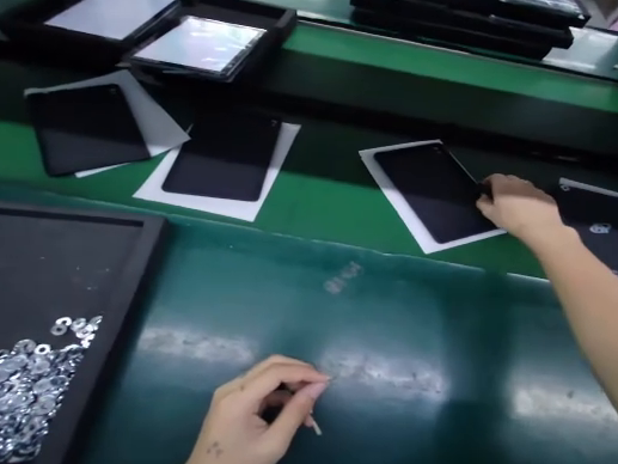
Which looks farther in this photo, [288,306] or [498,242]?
[498,242]

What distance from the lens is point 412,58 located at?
71.3 cm

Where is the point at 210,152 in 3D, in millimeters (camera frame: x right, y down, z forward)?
(-139, -149, 528)

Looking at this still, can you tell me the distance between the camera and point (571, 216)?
528 mm

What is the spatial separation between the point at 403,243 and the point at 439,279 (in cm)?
7.3

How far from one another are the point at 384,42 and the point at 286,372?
79.9 cm

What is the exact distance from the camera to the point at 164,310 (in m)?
0.418

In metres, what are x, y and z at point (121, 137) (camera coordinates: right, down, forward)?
(-0.263, -0.178, 0.533)

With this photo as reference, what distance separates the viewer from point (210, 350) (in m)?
0.401

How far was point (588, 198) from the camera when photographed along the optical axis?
54.7 centimetres

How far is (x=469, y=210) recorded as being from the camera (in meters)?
0.506

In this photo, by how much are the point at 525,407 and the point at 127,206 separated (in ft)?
1.749

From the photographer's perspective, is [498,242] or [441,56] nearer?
[498,242]

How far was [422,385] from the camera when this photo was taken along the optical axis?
396mm

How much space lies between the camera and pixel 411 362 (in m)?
0.408

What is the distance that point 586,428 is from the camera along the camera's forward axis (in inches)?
15.29

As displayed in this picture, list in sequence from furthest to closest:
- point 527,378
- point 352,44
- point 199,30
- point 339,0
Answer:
point 339,0, point 352,44, point 199,30, point 527,378

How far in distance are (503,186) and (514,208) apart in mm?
46

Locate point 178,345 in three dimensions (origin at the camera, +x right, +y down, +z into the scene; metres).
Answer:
(-0.130, 0.149, 0.403)

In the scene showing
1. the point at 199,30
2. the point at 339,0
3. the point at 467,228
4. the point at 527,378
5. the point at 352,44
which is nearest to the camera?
the point at 527,378

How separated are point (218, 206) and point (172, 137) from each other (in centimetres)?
16.6

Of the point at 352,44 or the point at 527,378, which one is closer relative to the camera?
the point at 527,378

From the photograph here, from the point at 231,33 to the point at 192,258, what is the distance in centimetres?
52.7
